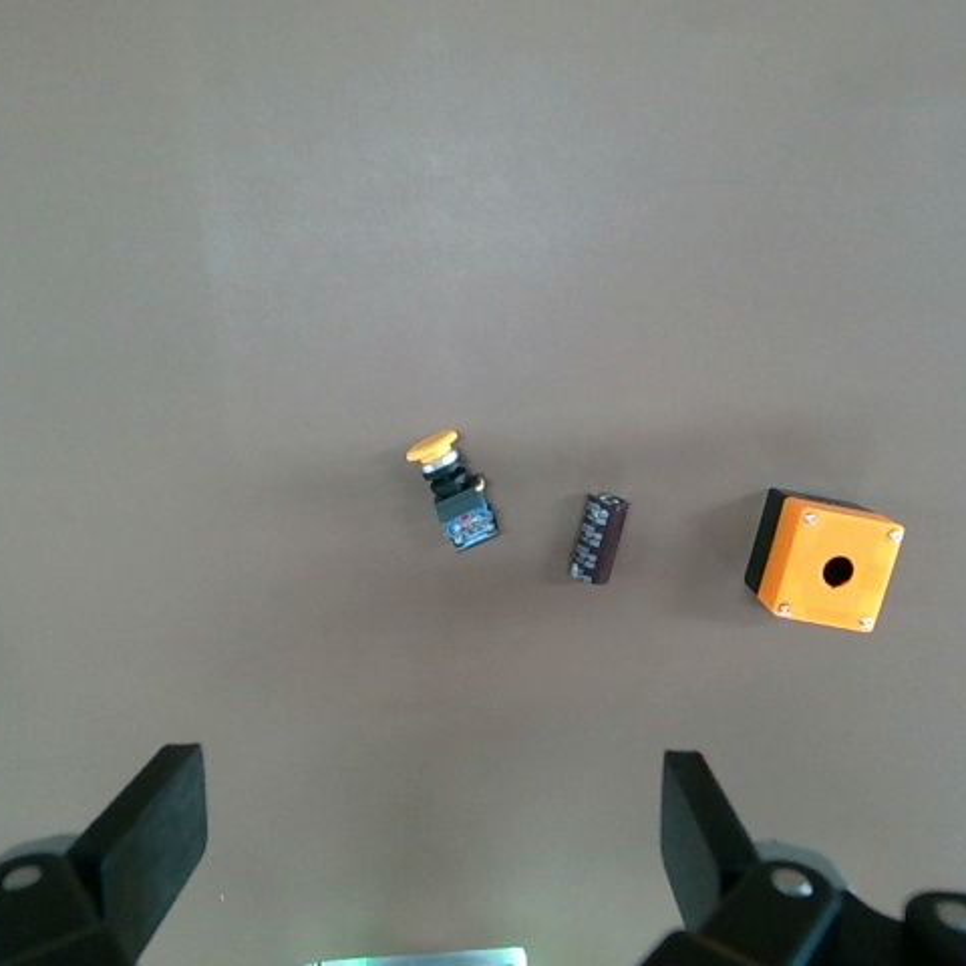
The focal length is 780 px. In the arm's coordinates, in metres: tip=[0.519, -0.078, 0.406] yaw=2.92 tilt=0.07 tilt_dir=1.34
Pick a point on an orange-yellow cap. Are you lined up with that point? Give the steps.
Orange-yellow cap: pixel (439, 443)
Going straight down, the gripper lands at: (471, 464)
Offset right in the picture ≈ -0.021 m
Offset up in the picture ≈ 0.019 m
Picture right, in the arm's axes = (cos(yaw), sin(yaw)) = (cos(2.92), sin(2.92)) = (-0.976, 0.220)
Picture up, in the arm's axes = (-sin(yaw), cos(yaw)) = (-0.220, -0.976)
Move = offset right × picture right + offset up × picture up = -0.021 × (-0.976, 0.220) + 0.019 × (-0.220, -0.976) = (0.016, -0.023) m
New position = tip + move = (0.519, -0.078) + (0.016, -0.023) = (0.535, -0.101) m
Distance to move = √(0.016² + (-0.023)²) = 0.028 m
Lined up (within 0.02 m)? 0.028 ≥ 0.02, so no
